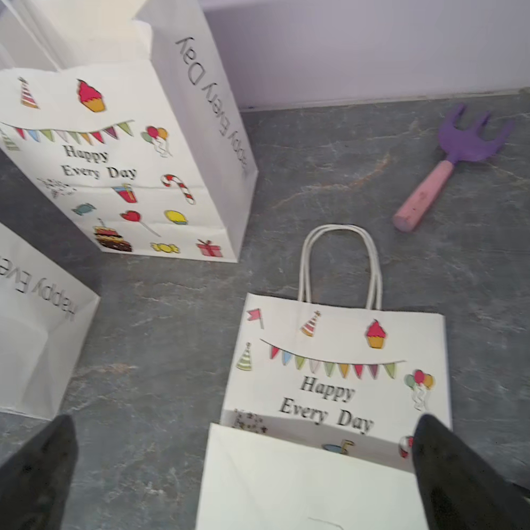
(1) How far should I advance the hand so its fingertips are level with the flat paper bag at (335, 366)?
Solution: 0.214 m ahead.
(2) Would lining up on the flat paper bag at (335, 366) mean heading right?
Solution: Yes.
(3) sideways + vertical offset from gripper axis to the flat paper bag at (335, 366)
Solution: You'd move 0.096 m to the right and 0.192 m down.
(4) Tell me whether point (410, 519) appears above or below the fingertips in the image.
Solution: Point (410, 519) appears below the fingertips in the image.
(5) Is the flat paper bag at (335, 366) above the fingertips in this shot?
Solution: Yes.
